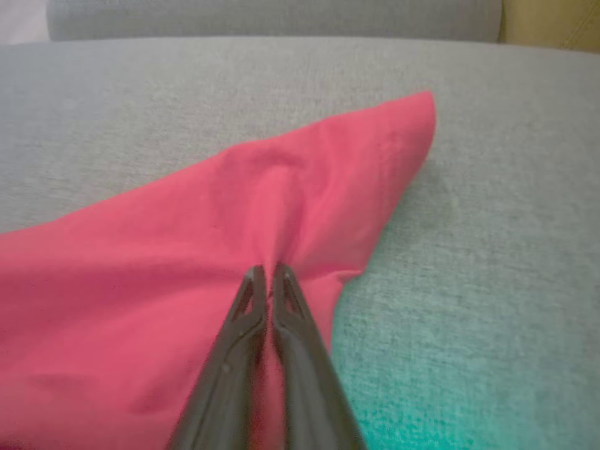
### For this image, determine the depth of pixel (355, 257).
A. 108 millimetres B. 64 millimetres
A

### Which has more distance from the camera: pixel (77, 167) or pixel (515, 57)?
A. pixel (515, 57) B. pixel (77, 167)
A

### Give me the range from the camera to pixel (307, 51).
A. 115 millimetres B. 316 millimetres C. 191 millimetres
C

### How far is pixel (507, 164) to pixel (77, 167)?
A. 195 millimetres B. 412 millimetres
A

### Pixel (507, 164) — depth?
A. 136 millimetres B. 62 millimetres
A

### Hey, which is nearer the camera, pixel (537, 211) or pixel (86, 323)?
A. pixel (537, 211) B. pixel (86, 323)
B

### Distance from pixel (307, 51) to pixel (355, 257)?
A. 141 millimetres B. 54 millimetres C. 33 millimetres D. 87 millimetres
A

